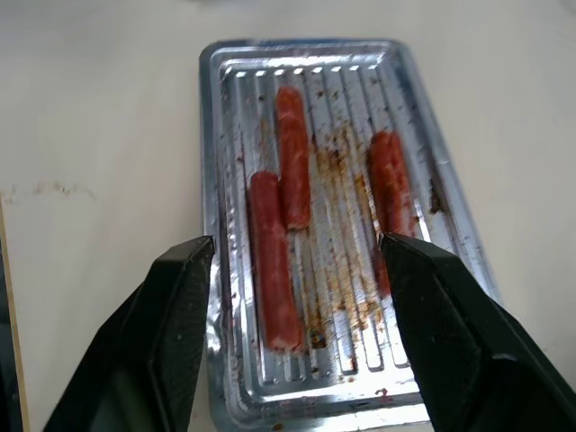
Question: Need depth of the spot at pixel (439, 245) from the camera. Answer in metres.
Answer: 0.187

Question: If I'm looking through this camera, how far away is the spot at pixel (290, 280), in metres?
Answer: 0.179

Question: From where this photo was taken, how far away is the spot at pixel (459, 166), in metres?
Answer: 0.209

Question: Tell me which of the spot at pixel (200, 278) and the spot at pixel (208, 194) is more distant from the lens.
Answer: spot at pixel (208, 194)

